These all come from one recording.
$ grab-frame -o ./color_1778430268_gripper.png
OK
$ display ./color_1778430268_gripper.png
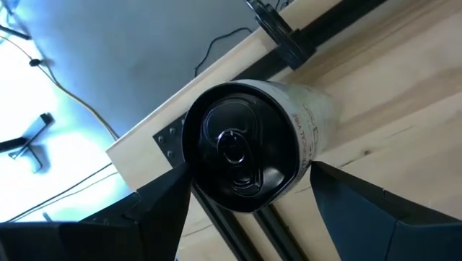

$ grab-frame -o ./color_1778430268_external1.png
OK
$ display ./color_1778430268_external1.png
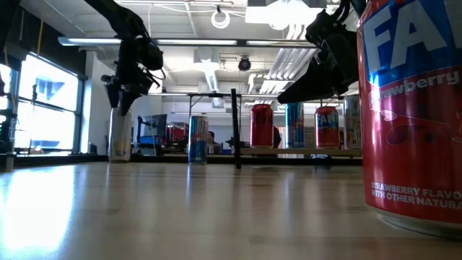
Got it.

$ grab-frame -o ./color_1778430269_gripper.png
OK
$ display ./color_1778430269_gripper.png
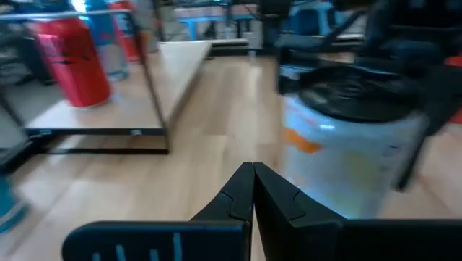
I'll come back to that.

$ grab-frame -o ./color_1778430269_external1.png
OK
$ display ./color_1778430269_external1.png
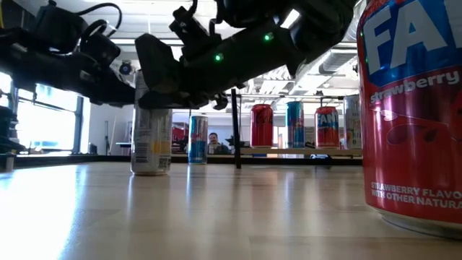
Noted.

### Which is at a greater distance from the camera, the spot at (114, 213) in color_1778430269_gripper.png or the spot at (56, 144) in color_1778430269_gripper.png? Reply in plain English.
The spot at (56, 144) in color_1778430269_gripper.png sits farther back.

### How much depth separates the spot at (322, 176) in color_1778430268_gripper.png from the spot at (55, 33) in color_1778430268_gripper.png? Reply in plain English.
Depth difference is 135.2 cm.

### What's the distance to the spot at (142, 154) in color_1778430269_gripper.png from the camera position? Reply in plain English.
Its depth is about 32.5 cm.

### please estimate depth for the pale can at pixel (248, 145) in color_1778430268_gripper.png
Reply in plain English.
9.6 cm, roughly.

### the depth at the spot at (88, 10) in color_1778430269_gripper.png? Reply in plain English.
Estimated at 36.2 cm.

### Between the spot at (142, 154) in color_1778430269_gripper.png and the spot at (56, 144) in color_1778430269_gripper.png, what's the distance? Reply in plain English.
About 14.7 cm, straight-line.

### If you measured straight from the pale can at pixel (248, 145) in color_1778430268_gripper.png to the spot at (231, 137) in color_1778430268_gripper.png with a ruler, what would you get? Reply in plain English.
About 0.8 cm apart.

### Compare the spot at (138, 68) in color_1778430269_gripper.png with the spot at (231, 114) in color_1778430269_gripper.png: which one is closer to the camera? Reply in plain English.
I'd say the spot at (231, 114) in color_1778430269_gripper.png.

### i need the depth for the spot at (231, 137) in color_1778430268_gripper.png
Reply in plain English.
Its depth is about 9.7 cm.

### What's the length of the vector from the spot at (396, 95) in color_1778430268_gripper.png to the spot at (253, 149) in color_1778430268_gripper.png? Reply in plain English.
About 18.0 cm apart.

